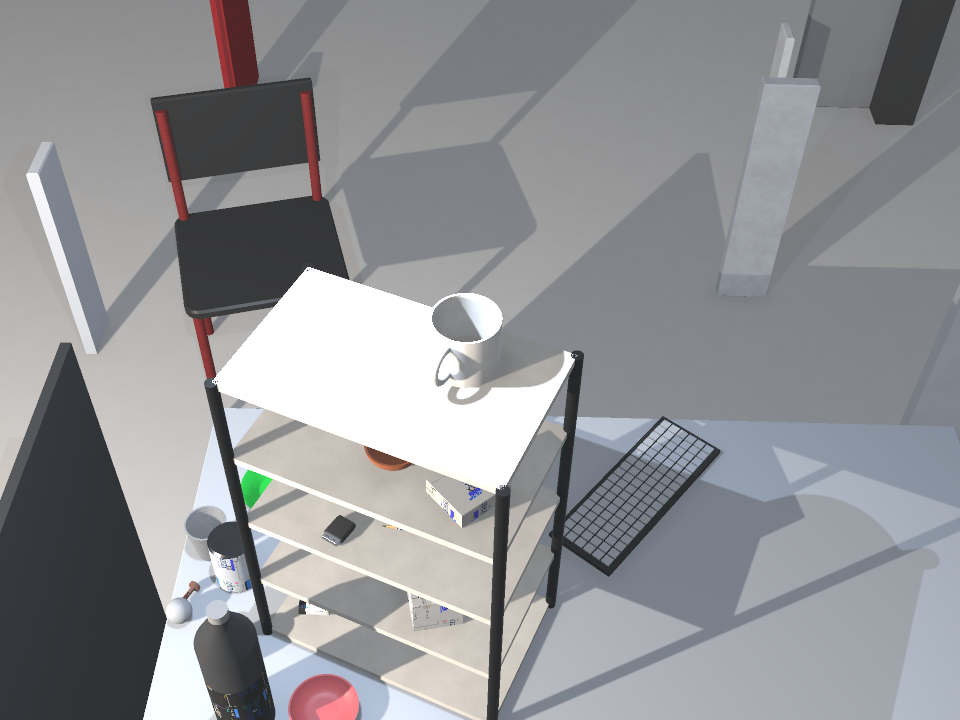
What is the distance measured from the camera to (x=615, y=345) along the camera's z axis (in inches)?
141.17

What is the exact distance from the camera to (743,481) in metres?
2.125

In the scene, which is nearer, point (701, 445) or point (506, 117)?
point (701, 445)

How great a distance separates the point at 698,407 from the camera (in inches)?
134.38

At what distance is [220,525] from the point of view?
6.259ft

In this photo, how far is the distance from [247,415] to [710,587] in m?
0.922

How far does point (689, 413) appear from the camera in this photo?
3397mm

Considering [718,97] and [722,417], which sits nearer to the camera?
[722,417]

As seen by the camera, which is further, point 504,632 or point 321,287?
point 504,632

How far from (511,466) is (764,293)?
2.543 m

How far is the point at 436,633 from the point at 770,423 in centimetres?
85.3

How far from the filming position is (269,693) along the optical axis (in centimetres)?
174.0

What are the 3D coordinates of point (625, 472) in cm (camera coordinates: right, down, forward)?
(26.7, 20.7, 211.8)

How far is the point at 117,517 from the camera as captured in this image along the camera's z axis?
2421mm

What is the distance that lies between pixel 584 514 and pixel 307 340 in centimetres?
73.9

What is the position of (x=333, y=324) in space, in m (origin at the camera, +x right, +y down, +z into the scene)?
(-0.195, -0.047, 1.534)

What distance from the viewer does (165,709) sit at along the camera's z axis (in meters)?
1.800
